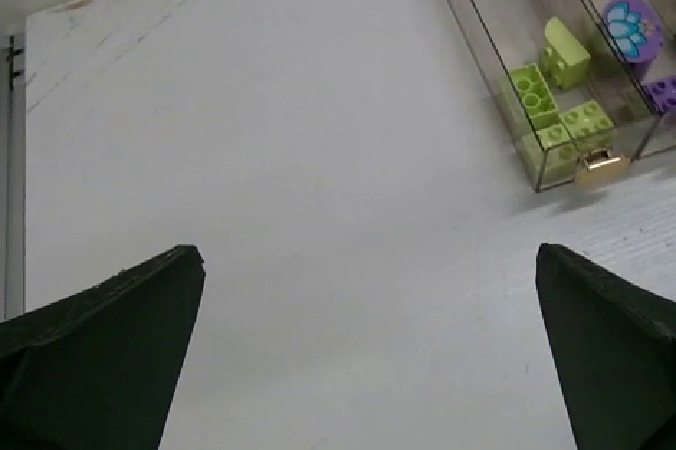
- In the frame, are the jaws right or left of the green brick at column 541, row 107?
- left
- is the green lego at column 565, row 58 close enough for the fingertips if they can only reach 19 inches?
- yes
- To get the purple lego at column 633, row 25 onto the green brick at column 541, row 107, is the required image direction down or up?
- down
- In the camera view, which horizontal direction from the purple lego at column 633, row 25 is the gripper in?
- left
